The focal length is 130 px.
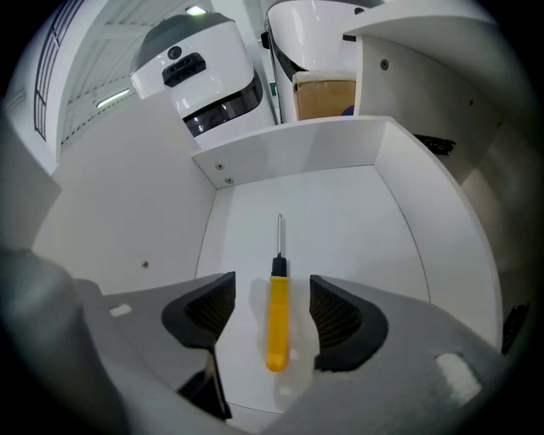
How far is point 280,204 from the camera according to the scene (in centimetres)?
17.9

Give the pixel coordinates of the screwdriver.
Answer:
(278, 327)

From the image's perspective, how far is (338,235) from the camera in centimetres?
13.8

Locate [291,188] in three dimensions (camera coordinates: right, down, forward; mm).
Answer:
(28, -38, 187)

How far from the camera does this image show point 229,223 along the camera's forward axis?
18.5 cm

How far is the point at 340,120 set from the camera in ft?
0.418

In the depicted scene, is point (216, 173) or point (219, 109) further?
point (219, 109)

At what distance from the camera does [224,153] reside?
6.65 inches

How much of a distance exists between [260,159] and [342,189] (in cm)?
12.5

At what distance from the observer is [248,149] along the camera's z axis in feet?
0.544

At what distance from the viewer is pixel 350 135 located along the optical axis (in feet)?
0.464

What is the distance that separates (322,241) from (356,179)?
10.7 cm

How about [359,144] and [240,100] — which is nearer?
[359,144]

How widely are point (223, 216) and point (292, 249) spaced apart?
119 mm

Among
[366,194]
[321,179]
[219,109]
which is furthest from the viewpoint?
[219,109]

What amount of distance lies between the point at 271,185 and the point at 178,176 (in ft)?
0.446

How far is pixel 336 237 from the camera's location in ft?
0.452

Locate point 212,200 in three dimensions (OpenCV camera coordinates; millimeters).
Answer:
(-106, -24, 213)
